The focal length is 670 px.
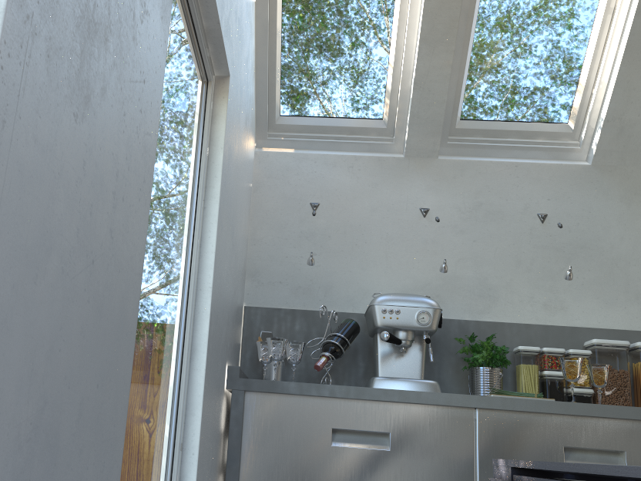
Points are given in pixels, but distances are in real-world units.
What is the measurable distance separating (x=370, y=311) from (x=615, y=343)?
3.90 feet

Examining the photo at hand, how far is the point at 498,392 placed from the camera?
3005 millimetres

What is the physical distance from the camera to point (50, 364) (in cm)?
85

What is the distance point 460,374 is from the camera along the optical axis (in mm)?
3418

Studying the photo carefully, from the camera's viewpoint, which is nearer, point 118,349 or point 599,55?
point 118,349

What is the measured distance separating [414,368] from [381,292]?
0.49 metres

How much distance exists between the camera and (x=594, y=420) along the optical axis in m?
2.85

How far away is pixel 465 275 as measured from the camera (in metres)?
3.58

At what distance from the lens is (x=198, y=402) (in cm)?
220

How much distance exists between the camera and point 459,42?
3.55m

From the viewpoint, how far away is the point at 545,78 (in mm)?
3729

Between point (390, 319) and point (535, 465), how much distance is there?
6.24 feet

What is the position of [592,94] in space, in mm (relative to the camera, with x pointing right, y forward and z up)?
(1405, 3725, 752)

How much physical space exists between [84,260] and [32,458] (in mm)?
299

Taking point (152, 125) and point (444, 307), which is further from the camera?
point (444, 307)

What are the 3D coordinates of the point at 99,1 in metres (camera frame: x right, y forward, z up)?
(-0.33, 1.00, 0.36)

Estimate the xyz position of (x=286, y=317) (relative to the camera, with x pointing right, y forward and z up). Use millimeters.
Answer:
(-183, 3472, -401)

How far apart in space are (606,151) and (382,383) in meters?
1.80

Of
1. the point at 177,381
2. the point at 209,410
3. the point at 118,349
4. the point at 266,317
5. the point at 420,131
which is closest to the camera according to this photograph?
the point at 118,349

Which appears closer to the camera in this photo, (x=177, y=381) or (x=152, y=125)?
(x=152, y=125)

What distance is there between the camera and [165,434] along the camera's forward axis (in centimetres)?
196

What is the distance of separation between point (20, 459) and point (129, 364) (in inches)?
19.3

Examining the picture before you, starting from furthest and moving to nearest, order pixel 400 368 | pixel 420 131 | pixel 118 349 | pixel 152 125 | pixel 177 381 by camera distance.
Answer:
pixel 420 131
pixel 400 368
pixel 177 381
pixel 152 125
pixel 118 349
